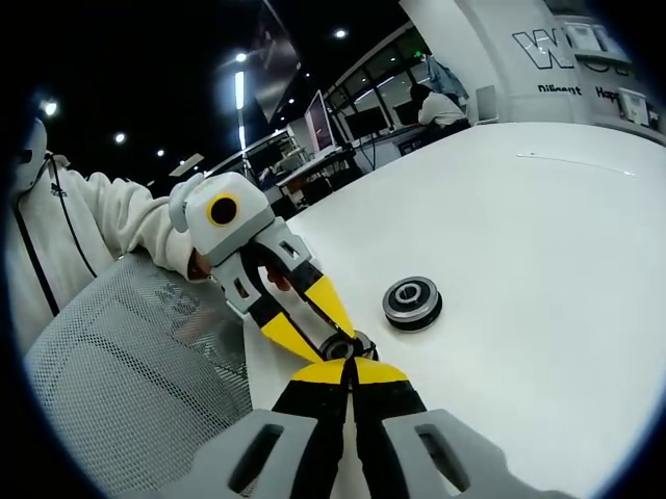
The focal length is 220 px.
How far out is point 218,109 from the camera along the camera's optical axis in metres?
2.757

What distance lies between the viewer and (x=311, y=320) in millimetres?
209

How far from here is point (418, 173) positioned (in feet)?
1.522

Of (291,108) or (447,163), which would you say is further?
(291,108)

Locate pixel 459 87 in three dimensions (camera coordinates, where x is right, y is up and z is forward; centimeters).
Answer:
(127.2, 181.1, 160.3)

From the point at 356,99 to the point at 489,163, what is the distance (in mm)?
4354

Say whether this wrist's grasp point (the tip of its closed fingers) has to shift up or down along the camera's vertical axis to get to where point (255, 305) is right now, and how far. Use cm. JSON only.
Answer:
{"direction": "up", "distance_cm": 2.5}

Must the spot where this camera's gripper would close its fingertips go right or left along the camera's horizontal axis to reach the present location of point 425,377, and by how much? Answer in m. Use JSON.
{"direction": "right", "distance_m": 0.047}

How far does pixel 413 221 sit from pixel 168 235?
1.116 ft

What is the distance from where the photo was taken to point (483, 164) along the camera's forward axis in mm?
346

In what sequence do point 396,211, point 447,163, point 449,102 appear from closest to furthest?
point 396,211 → point 447,163 → point 449,102

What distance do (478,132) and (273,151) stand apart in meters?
3.646

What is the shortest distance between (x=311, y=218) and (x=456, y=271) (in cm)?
40.3

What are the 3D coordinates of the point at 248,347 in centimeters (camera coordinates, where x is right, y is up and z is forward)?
(-10.3, -10.2, 21.3)

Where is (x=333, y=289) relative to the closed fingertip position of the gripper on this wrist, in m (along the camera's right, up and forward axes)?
(-0.009, 0.038, 0.028)

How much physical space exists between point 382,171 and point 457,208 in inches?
17.28

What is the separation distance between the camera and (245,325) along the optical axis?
0.833 feet

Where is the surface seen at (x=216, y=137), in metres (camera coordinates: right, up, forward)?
(-2.553, 2.424, 3.535)

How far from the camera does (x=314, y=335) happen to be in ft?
0.620

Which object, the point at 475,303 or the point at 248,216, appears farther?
the point at 248,216

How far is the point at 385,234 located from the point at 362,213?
0.120m

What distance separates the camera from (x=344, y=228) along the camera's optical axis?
374mm

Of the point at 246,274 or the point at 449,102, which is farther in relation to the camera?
the point at 449,102

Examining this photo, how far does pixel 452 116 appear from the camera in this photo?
1561mm

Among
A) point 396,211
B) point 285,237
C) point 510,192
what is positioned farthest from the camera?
point 396,211

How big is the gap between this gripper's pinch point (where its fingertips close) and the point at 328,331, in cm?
6.4

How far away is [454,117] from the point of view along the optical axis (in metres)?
1.559
